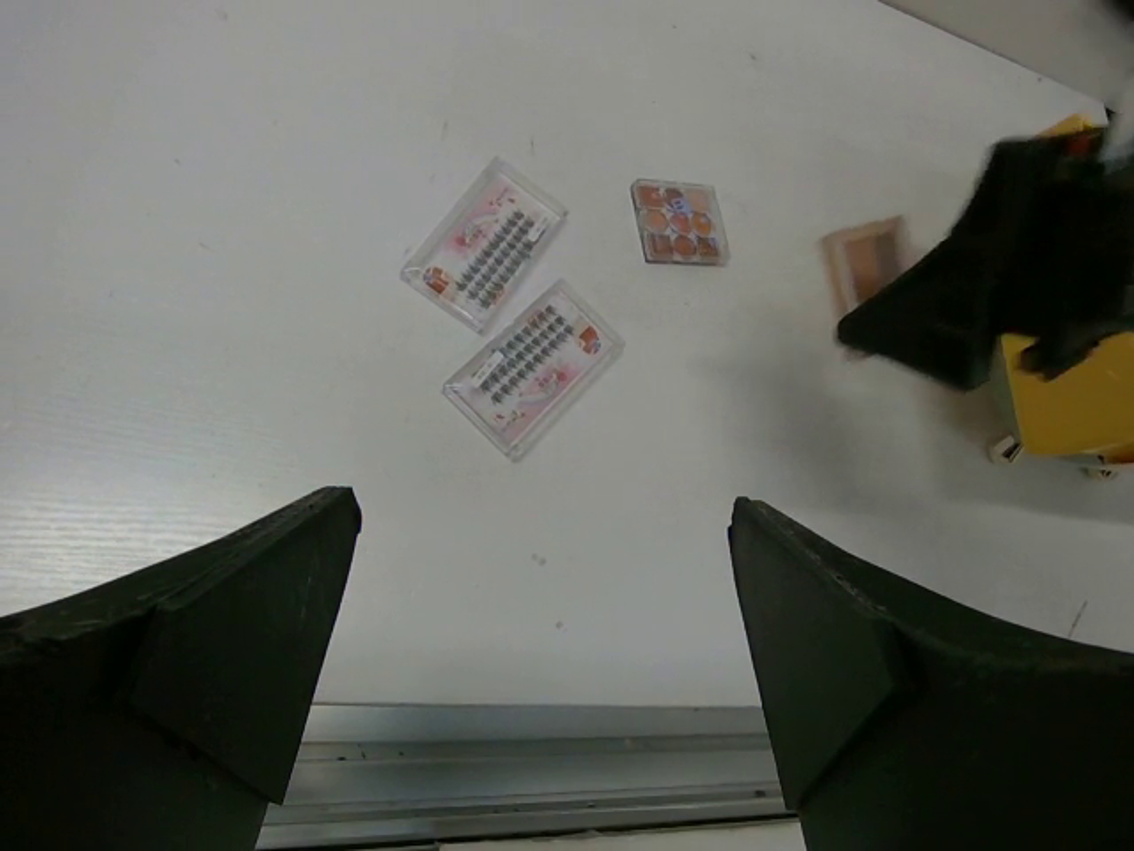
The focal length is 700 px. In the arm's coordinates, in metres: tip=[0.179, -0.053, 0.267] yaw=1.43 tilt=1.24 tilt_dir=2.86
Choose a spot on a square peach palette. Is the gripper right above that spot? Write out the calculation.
Square peach palette: at (679, 213)
Going straight down, the gripper lands at: (377, 603)
Offset right in the image ≈ 0.199 m
Offset up in the image ≈ 0.301 m
Image right, in the arm's axes = (cos(yaw), sin(yaw)) = (cos(1.43), sin(1.43)) = (0.140, 0.990)
Image up, in the arm's axes = (-sin(yaw), cos(yaw)) = (-0.990, 0.140)
Move = offset right × image right + offset up × image up = 0.199 × (0.140, 0.990) + 0.301 × (-0.990, 0.140) = (-0.270, 0.239) m
Goal = tip + move = (0.179, -0.053) + (-0.270, 0.239) = (-0.091, 0.186) m
Distance to move = √((-0.270)² + 0.239²) = 0.361 m
Lined up (within 0.02 m)? 0.361 ≥ 0.02, so no
